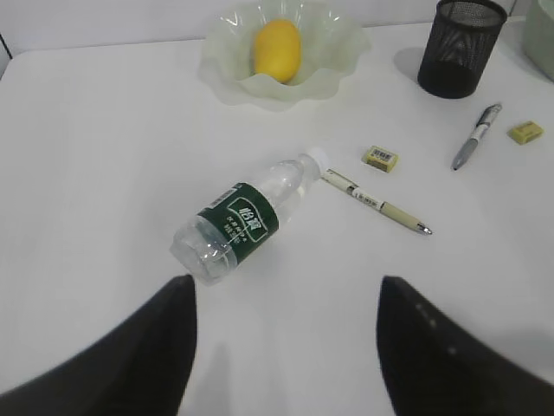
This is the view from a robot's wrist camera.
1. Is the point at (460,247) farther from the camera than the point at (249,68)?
no
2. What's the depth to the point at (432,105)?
Approximately 556 mm.
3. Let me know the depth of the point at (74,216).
Depth: 437 mm.
